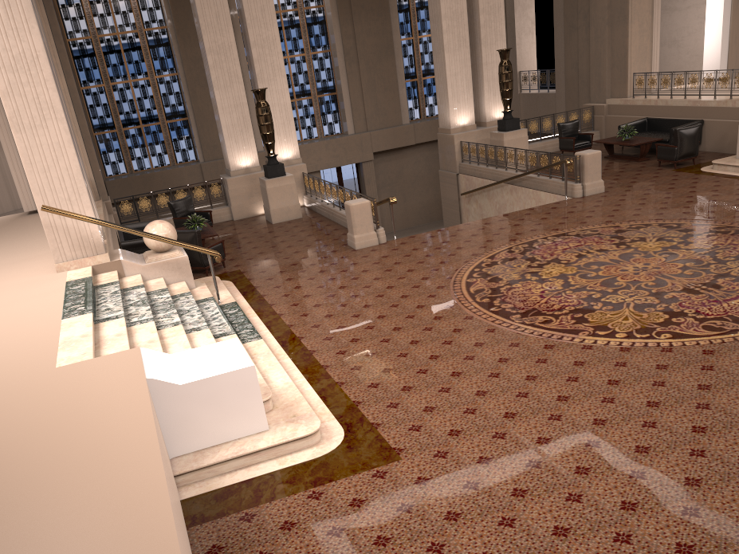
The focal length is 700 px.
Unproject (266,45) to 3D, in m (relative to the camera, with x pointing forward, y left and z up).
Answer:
(16.66, 2.33, 5.19)

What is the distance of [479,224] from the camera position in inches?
524

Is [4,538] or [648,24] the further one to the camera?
[648,24]

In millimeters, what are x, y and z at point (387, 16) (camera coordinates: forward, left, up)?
(24346, -593, 8462)

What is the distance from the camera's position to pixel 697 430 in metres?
5.71

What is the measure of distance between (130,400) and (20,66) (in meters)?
5.94

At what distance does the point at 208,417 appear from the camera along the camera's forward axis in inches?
243

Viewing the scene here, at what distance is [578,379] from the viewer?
6844 mm

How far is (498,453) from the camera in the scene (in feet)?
18.9

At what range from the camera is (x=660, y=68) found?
25.9m

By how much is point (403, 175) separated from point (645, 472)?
21532 millimetres

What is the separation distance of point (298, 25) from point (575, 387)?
2008cm

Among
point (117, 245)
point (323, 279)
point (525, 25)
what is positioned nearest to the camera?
point (323, 279)

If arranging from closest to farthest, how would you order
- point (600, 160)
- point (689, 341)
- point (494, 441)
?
point (494, 441)
point (689, 341)
point (600, 160)

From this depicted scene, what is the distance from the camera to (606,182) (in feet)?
49.7

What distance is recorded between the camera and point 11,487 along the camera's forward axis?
14.4 ft

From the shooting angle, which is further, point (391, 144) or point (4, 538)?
point (391, 144)

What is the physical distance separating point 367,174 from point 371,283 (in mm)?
14735

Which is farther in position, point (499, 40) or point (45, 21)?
point (499, 40)

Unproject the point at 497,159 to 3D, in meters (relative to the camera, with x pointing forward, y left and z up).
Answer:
(17.04, -3.00, 2.72)

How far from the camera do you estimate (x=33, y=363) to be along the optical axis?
6.59m

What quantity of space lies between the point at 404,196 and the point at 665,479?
71.2ft

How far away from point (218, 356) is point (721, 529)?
4358 millimetres
